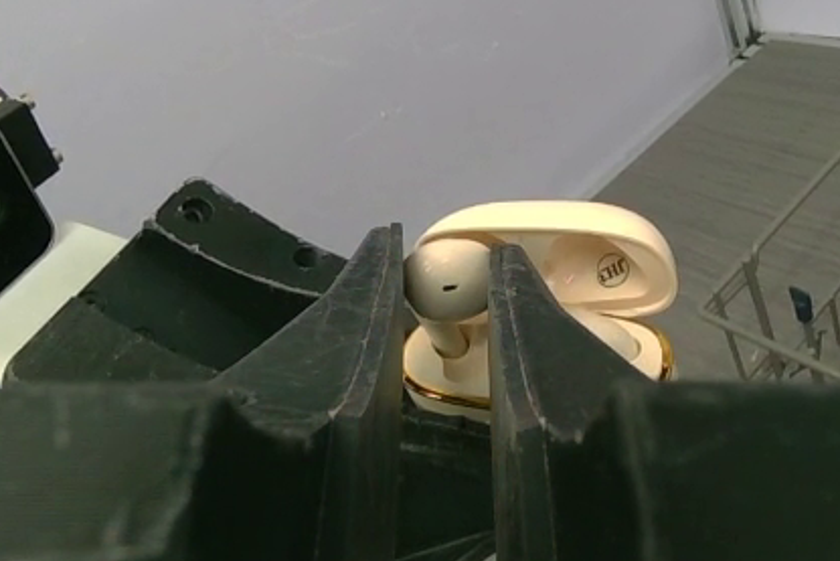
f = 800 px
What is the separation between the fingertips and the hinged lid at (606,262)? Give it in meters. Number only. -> 0.030
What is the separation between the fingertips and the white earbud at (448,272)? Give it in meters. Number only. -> 0.007
